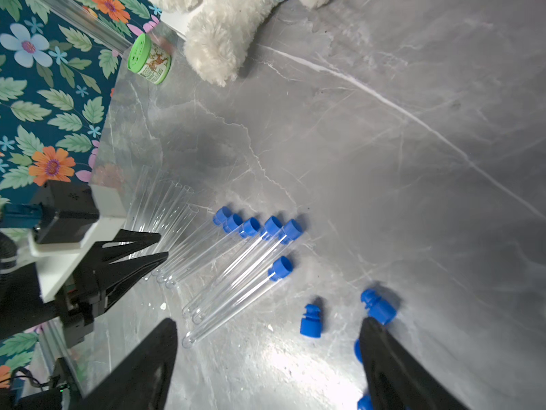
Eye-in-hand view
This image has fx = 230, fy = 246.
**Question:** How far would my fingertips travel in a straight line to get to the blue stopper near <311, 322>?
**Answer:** Something like 9.0 cm.

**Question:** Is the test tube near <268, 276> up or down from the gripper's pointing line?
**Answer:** In the gripper's own frame, pointing straight at the test tube near <268, 276> requires the gripper to move down.

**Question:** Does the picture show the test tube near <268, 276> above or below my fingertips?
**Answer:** In the picture, the test tube near <268, 276> is above the fingertips.

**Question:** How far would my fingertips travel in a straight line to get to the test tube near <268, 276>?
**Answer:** Something like 12.1 cm.

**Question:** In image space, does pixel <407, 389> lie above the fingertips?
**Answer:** No.

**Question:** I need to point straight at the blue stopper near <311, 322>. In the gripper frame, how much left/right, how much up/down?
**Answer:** Shift 3.6 cm to the right and 6.4 cm down.

